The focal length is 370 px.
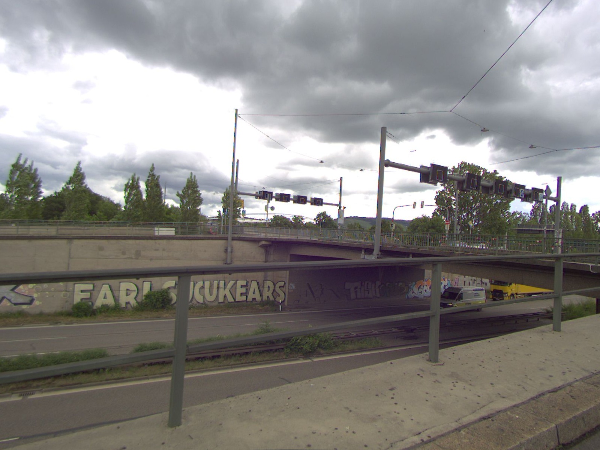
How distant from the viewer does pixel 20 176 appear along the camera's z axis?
35.3 m

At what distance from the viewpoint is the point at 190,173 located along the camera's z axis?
148 feet

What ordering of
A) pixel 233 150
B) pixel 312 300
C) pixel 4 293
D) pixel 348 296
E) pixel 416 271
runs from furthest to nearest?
1. pixel 416 271
2. pixel 348 296
3. pixel 312 300
4. pixel 233 150
5. pixel 4 293

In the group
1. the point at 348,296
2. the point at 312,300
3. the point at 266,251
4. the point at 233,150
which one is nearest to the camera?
the point at 233,150

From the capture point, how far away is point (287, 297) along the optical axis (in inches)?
1510

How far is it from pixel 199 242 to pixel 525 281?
2562 centimetres

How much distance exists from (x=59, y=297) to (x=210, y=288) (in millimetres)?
11960

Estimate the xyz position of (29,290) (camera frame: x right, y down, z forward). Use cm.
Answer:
(-2026, 471, 2720)

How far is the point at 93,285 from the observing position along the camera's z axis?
96.3 ft

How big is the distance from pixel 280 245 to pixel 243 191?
61.8 ft

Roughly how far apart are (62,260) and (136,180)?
15089 mm

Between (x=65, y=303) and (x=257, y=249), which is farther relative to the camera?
(x=257, y=249)

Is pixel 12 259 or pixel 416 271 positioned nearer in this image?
pixel 12 259

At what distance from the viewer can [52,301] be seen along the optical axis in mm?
27912

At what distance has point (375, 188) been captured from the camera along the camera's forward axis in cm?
2533

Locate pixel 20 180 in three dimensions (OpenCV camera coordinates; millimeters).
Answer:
(-27018, -4106, 35209)

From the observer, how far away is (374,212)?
25.1 meters

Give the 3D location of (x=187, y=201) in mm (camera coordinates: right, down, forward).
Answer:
(-13498, -2717, 44089)

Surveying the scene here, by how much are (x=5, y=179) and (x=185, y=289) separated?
20414mm

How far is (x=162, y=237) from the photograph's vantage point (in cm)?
3218

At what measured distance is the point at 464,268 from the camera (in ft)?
70.4

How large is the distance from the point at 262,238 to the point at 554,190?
1200 inches

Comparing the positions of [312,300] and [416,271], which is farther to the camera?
[416,271]
